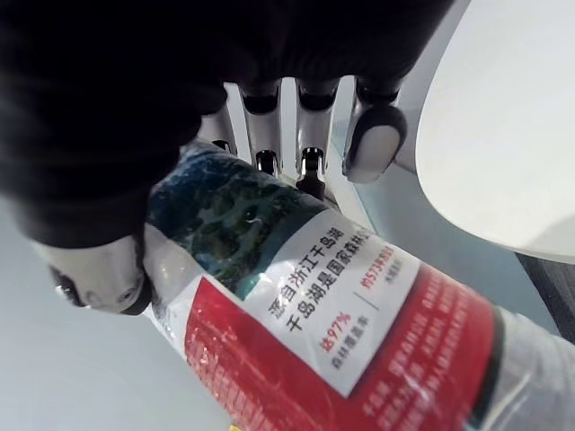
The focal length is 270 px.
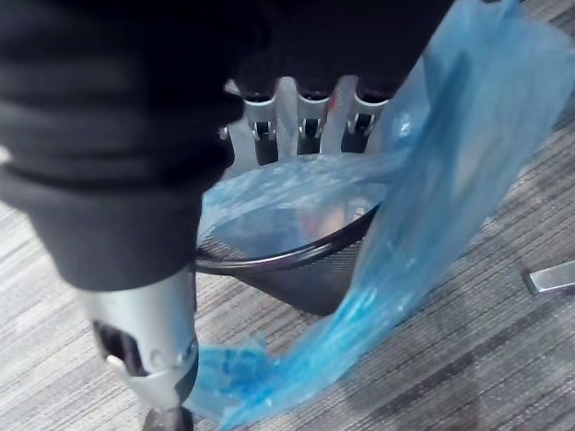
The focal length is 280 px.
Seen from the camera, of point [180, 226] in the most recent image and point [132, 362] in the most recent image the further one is point [132, 362] in the most recent image.
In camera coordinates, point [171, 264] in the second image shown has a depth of 6.7 cm.
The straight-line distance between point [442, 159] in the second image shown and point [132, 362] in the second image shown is 16.5 cm.
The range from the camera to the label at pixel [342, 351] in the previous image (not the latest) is 5.9 cm.
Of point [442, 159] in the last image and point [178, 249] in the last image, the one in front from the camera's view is point [178, 249] in the last image.
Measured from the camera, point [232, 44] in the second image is 4.7 cm away.
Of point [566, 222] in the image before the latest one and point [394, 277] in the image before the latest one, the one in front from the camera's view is point [394, 277] in the image before the latest one.
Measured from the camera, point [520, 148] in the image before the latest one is 22.0 cm away.
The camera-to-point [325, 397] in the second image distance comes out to 32.7 cm.
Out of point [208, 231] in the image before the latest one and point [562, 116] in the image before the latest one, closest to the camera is point [208, 231] in the image before the latest one.
